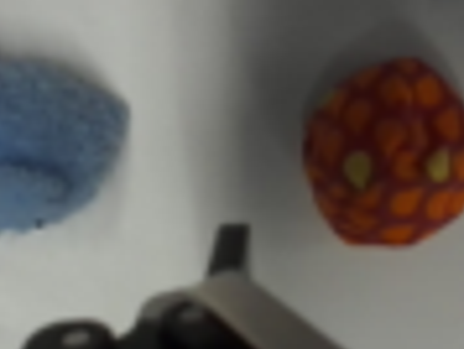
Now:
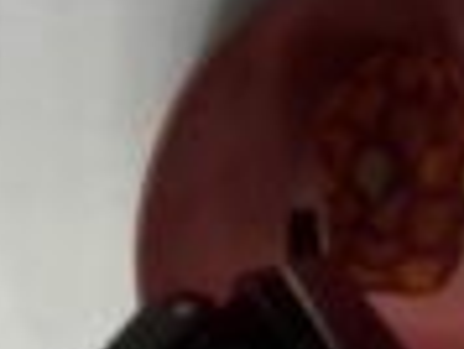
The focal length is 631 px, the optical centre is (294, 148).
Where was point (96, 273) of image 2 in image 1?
out of view
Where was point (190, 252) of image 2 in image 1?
out of view
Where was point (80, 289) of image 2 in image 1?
out of view
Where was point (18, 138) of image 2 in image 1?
out of view
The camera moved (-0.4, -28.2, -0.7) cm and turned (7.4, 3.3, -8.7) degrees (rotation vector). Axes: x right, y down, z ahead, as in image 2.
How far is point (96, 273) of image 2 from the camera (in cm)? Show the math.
In image 1: out of view, so can't triangulate
Depth by eye ≈ 21.6 cm
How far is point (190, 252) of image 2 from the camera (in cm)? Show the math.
In image 1: out of view, so can't triangulate
Depth by eye ≈ 17.7 cm
